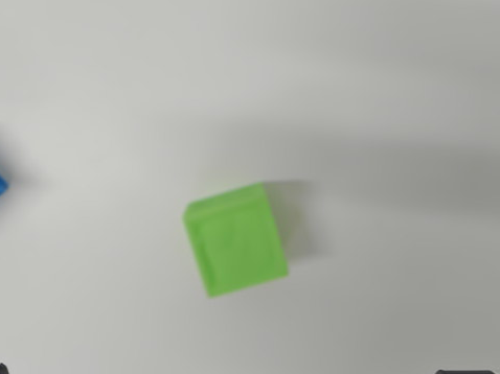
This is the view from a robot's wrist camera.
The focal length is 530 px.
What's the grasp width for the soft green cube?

Something like 5.3 centimeters.

